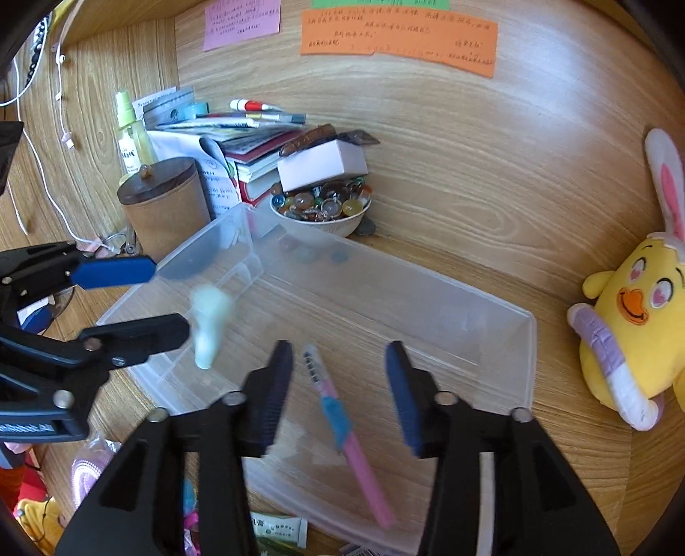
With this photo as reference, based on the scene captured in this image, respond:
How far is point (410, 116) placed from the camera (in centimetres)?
22.5

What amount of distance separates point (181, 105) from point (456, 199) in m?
0.414

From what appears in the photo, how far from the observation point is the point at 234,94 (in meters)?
0.286

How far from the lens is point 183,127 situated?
0.760ft

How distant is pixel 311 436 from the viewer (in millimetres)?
163

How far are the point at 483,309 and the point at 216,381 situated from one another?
0.207 metres

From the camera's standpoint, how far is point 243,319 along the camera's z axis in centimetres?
22.9

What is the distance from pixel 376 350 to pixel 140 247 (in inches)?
13.18

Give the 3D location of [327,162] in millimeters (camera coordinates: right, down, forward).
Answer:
(-9, -114, 228)

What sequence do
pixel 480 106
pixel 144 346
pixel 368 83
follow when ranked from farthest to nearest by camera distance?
1. pixel 368 83
2. pixel 480 106
3. pixel 144 346

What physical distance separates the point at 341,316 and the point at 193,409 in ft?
0.489

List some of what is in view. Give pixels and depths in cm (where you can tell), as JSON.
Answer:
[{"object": "blue bow", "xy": [342, 427], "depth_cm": 16.0}, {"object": "tube", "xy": [207, 320]}, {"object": "clear plastic box", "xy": [526, 341]}]

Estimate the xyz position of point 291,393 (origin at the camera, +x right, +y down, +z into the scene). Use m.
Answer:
(-0.034, 0.081, 0.185)

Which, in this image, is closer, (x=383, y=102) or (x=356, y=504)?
(x=356, y=504)

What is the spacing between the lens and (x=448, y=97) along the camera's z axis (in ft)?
0.630

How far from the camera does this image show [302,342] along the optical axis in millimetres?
215

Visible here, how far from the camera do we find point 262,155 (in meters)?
0.241

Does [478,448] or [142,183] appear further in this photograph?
[142,183]
